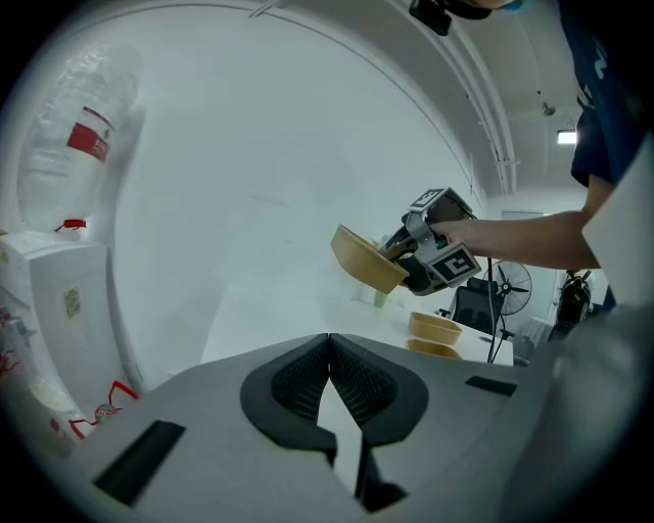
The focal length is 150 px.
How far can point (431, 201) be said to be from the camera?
0.672ft

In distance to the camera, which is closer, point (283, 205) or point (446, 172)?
point (283, 205)

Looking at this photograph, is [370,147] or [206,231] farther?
[370,147]

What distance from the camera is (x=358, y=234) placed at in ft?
2.13

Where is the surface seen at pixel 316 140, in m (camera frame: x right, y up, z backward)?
(-0.043, 0.451, -0.496)

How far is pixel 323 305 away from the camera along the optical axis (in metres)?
0.53

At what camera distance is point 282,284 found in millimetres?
527

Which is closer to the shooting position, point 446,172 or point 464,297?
point 446,172

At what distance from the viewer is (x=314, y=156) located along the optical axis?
19.84 inches

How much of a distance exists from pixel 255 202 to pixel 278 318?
0.35 m

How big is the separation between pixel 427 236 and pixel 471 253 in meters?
0.06

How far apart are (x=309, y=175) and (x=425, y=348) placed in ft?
2.01

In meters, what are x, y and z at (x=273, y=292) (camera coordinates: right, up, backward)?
(-0.189, -0.114, -0.515)

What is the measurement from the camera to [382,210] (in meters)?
0.70

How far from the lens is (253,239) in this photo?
45.9cm

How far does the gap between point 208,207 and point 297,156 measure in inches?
13.27

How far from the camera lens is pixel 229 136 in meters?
0.36

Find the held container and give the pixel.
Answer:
(367, 259)
